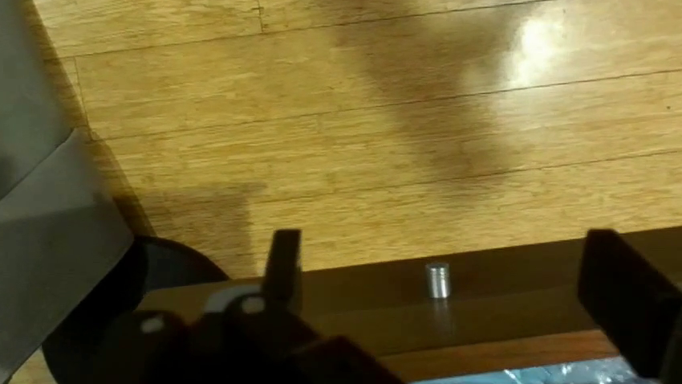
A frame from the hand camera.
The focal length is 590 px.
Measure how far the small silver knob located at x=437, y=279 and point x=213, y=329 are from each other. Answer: about 8.4 inches
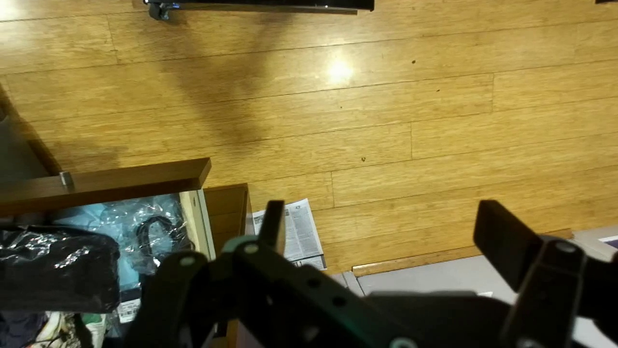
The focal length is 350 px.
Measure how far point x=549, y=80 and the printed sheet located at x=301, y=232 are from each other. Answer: about 41.1 inches
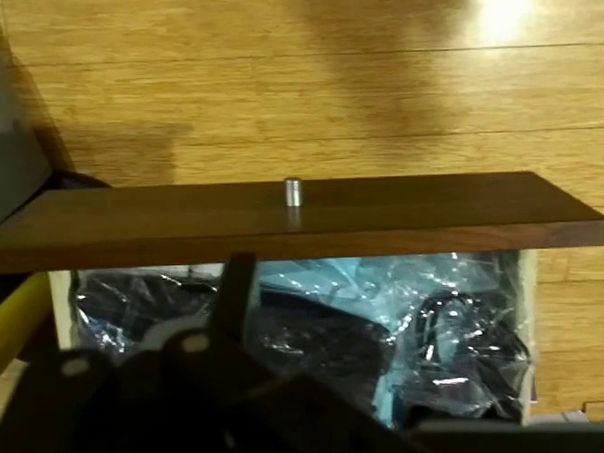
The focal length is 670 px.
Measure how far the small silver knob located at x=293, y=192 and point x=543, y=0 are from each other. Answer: about 31.9 inches
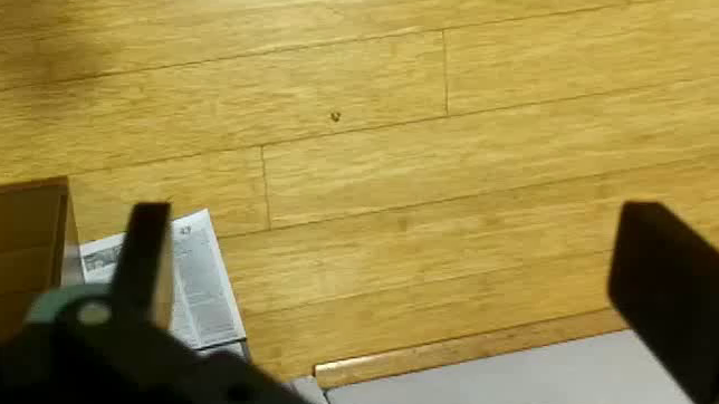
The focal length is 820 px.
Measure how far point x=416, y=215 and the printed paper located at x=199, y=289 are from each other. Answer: about 14.4 inches
